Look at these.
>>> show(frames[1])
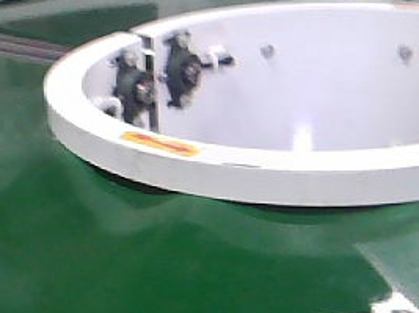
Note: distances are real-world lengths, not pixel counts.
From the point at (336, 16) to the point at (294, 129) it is 17.4 centimeters.
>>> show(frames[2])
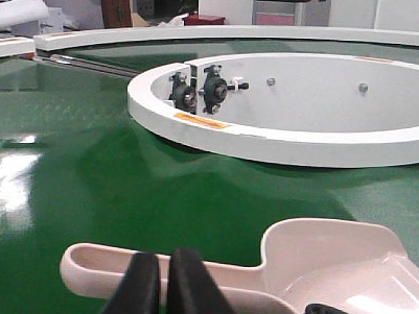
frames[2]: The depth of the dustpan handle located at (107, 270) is 28.4 centimeters.
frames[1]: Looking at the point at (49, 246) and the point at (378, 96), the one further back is the point at (378, 96).
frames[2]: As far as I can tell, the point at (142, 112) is 75.9 centimeters from the camera.
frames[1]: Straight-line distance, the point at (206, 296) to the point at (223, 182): 13.9 centimeters.
